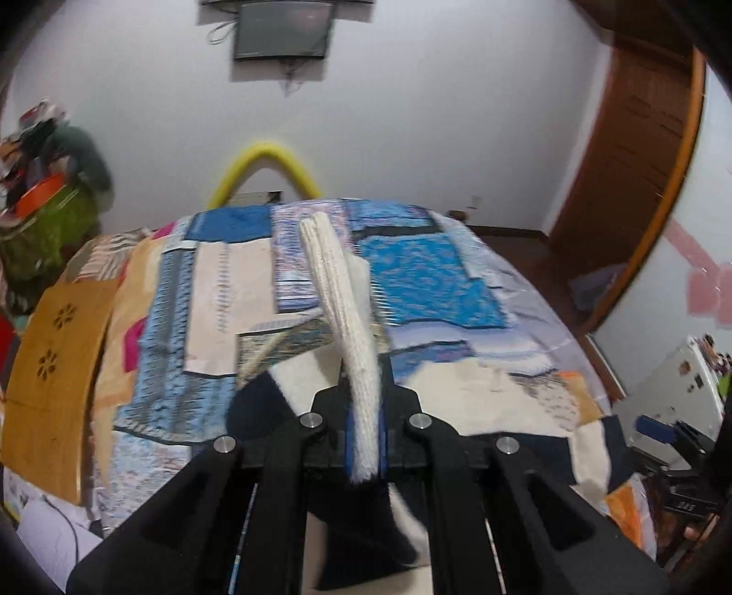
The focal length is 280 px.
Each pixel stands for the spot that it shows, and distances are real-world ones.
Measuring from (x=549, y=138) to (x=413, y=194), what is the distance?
3.686 feet

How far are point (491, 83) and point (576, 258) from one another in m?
1.410

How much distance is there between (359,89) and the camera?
1.041 metres

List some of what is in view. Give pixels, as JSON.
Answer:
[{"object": "wooden door", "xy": [631, 151]}, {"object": "wooden board", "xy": [55, 366]}]

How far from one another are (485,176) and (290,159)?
1.175 metres

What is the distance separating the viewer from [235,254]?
526 mm

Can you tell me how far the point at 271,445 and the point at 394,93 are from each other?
1.444 m

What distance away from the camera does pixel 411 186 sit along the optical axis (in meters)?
1.492

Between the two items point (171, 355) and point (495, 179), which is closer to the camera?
point (171, 355)

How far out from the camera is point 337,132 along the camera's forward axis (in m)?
1.175

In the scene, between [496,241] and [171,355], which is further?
[496,241]

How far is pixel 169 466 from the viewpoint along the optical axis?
0.234 m

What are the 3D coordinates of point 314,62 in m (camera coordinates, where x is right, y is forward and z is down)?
(-0.228, 0.893, -1.013)

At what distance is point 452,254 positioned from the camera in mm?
598

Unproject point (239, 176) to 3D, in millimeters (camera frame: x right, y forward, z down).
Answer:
(-614, 1172, -571)

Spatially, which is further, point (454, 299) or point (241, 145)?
point (241, 145)

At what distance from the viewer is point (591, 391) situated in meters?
0.453

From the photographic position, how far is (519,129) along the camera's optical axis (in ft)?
4.433
